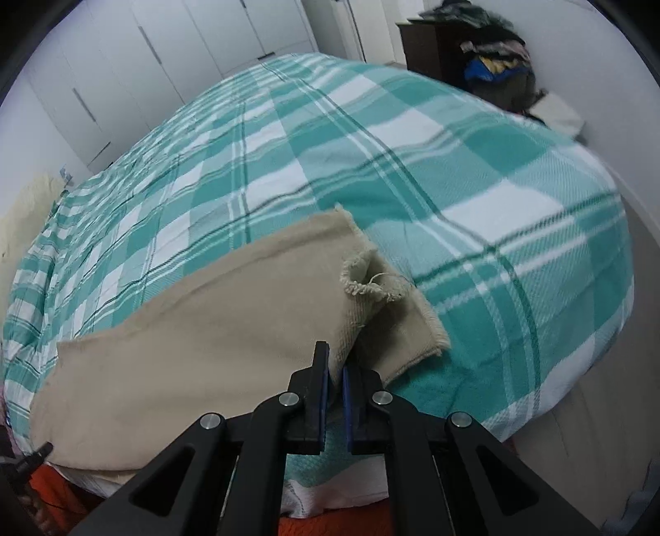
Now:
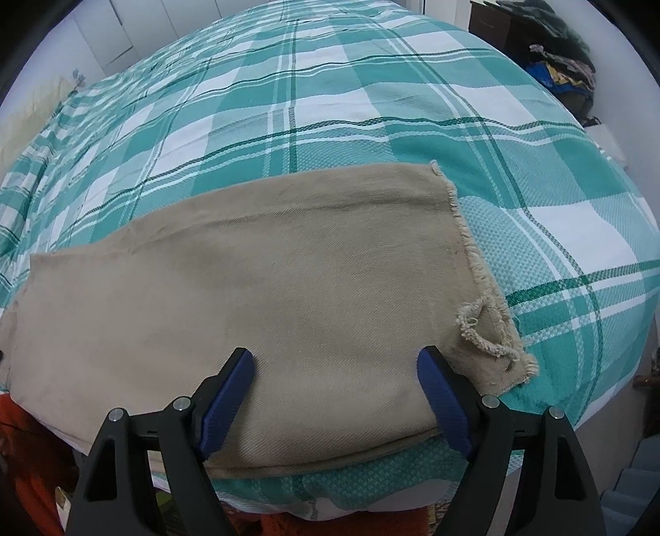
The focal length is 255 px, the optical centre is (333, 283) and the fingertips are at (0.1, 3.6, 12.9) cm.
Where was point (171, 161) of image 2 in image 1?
[165, 254]
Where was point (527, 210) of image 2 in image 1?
[440, 213]
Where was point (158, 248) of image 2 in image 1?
[163, 319]
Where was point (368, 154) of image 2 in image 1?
[301, 217]
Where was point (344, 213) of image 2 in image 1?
[276, 258]
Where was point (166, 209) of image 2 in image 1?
[167, 290]
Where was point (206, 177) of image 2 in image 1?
[192, 262]
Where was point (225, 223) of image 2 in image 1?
[202, 287]
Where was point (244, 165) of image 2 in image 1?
[216, 248]
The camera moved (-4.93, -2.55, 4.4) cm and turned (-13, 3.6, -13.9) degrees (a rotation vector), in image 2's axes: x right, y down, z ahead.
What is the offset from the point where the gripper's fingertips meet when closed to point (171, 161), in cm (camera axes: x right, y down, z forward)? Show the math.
Same point in image 1: (165, 254)
Lens distortion: too large to triangulate
Estimated depth ≈ 20.9 cm
Right of the camera ≈ -17.3 cm
Down from the camera ≈ -13.1 cm
From the fingertips = (right, down, depth) − fingertips = (-17.3, -13.1, 20.9) − (0.1, 3.6, 12.9) = (-17.4, -16.7, 8.0) cm
Between the fingers? no
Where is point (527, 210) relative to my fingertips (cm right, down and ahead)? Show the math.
Same point in image 1: (440, 213)
Lens distortion: too large to triangulate
Estimated depth ≈ 13.8 cm
Right of the camera ≈ 14.0 cm
Down from the camera ≈ -5.2 cm
From the fingertips = (right, down, depth) − fingertips = (14.0, -5.2, 13.8) − (0.1, 3.6, 12.9) = (13.9, -8.8, 0.9) cm
Between the fingers? no
